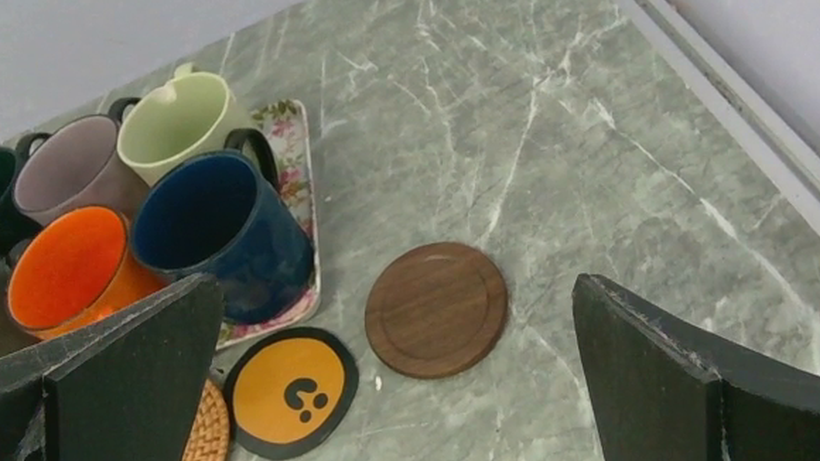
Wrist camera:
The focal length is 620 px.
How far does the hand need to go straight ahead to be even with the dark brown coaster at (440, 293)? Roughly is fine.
5 in
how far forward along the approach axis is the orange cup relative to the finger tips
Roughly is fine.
6 in
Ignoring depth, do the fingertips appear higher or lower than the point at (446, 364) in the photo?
Higher
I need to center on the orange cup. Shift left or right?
Left
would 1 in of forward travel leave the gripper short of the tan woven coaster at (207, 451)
Yes
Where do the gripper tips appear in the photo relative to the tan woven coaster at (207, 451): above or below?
Above
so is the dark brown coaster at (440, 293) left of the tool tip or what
No
